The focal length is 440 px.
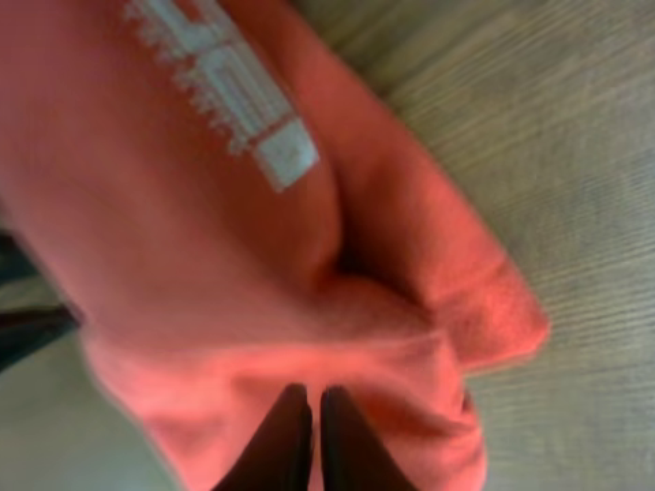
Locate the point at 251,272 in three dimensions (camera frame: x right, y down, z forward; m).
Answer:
(-0.022, 0.008, 0.130)

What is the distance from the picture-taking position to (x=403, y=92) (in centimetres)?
12.9

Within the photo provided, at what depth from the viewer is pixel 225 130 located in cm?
12.7

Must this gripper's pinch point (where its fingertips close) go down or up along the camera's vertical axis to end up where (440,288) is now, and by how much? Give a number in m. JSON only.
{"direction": "up", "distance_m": 0.022}

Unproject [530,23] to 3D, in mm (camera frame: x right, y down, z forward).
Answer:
(50, -55, 110)

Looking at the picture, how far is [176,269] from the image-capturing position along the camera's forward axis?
0.140m

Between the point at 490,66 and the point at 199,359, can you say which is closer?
the point at 490,66

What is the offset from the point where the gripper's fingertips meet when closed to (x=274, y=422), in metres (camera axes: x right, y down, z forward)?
(-0.006, -0.005, -0.022)

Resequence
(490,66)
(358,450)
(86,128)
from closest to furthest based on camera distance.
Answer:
(358,450), (490,66), (86,128)

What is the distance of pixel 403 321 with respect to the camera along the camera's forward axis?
0.419 ft

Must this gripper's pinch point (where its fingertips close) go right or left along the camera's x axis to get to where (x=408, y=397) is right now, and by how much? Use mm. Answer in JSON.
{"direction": "right", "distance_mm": 28}

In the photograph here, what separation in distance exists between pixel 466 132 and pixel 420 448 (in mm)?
98

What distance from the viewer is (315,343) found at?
0.131m

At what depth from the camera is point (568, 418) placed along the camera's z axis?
0.143 meters

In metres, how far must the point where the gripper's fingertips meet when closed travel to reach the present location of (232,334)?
0.052

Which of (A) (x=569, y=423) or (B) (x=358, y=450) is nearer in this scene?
(B) (x=358, y=450)

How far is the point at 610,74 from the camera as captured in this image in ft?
0.350

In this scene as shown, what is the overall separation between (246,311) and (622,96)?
0.373ft

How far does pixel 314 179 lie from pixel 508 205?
0.056 metres

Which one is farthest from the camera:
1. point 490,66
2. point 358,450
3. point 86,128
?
point 86,128

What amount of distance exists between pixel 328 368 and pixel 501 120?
3.50 inches

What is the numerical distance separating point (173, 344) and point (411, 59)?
11.7 cm

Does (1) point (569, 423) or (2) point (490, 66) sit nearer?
(2) point (490, 66)

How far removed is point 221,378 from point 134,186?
72 mm

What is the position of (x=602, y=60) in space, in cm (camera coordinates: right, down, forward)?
(6.6, -4.4, 10.7)

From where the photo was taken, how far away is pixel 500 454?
159 millimetres

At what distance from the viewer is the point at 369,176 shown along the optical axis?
133 mm
